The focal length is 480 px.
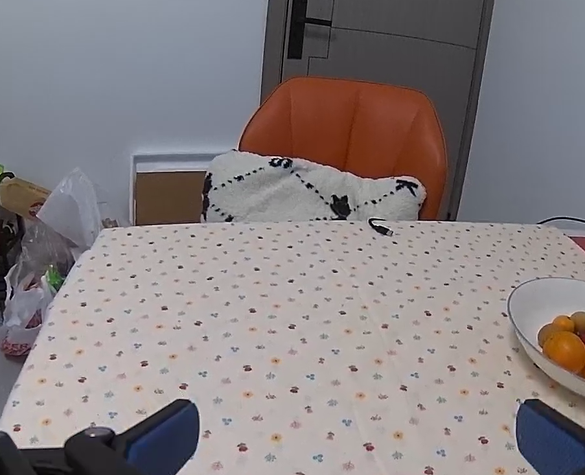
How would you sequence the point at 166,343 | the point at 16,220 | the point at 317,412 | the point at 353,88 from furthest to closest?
the point at 16,220 → the point at 353,88 → the point at 166,343 → the point at 317,412

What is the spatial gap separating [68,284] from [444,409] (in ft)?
1.336

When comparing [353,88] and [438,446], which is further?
[353,88]

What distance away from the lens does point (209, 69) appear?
170.5 cm

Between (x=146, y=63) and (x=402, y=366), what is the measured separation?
160.5cm

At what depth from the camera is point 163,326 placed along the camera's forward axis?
1.434 ft

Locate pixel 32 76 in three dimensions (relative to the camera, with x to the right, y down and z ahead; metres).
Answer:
(-1.008, -0.630, 1.581)

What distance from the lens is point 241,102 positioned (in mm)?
1775

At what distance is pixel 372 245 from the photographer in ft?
2.049

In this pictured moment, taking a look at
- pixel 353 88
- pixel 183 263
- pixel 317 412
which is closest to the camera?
pixel 317 412

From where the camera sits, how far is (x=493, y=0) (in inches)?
66.54

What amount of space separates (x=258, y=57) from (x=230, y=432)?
5.281 feet

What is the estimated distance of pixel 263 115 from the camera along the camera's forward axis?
3.614 feet

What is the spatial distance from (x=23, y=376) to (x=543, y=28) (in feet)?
5.638

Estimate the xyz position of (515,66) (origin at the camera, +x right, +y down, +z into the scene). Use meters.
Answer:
(0.798, -0.658, 1.575)

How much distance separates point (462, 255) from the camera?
0.610 m

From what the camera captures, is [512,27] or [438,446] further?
[512,27]

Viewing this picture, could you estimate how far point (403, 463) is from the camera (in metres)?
0.299

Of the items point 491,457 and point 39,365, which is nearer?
point 491,457

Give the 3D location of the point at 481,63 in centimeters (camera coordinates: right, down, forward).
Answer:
(75.3, -74.1, 180.5)

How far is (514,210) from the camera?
5.320 ft

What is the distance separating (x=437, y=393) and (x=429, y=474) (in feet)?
0.292

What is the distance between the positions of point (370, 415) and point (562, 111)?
1.380 metres
